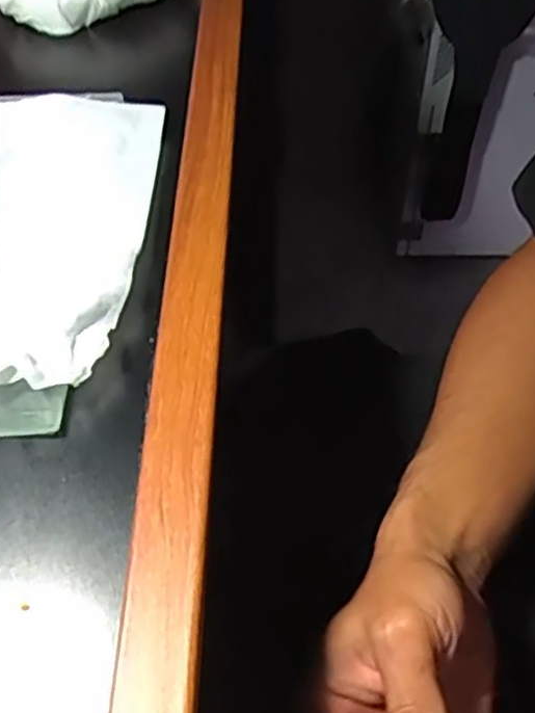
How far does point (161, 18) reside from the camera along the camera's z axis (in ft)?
1.537

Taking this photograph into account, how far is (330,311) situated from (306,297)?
0.063 m

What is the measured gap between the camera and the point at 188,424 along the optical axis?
26.7 centimetres

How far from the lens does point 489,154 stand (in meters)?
1.197

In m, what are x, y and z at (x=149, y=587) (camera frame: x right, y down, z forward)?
(-0.037, 0.072, 0.227)

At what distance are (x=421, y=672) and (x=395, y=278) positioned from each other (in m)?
1.163

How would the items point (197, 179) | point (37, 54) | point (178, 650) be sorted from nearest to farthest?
1. point (178, 650)
2. point (197, 179)
3. point (37, 54)

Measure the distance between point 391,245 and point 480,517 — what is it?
1.044 meters

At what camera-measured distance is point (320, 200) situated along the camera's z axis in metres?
1.230

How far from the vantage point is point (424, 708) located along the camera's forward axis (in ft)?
0.905

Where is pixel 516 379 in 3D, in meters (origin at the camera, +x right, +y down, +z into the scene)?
(0.133, 0.013, 0.407)

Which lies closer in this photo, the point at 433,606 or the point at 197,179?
the point at 433,606

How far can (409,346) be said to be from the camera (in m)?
1.436

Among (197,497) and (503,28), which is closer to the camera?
(197,497)

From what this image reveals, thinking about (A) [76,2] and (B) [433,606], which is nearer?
(B) [433,606]

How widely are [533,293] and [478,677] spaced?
0.213 metres

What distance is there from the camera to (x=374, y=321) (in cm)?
140.4

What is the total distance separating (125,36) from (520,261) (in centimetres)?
26.8

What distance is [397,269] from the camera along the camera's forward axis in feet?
4.590

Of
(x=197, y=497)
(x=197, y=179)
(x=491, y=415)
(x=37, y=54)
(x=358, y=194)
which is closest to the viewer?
(x=197, y=497)

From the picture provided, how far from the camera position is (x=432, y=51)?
3.637 ft

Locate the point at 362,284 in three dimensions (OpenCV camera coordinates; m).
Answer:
(0.168, -0.126, 1.366)

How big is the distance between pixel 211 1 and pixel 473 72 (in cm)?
68.3
